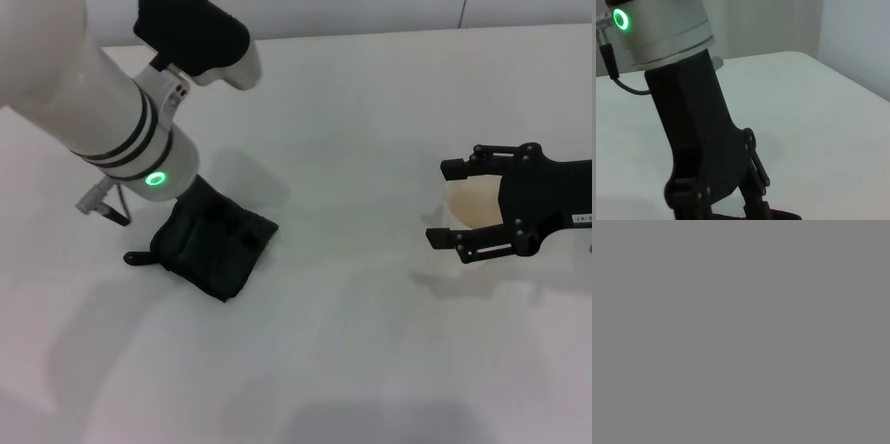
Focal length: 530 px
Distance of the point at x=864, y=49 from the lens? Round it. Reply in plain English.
About 32 inches.

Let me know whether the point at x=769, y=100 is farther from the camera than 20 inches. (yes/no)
Yes.

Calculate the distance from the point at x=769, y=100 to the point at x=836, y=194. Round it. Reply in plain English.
About 9 inches, straight-line.

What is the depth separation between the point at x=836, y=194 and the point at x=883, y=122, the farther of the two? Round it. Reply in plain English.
6 inches behind.

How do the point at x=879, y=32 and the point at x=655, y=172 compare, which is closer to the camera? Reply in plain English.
Going with the point at x=655, y=172.

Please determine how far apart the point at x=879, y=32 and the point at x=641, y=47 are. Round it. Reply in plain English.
Roughly 21 inches.

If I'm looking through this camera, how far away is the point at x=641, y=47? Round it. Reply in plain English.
Depth: 12 inches.

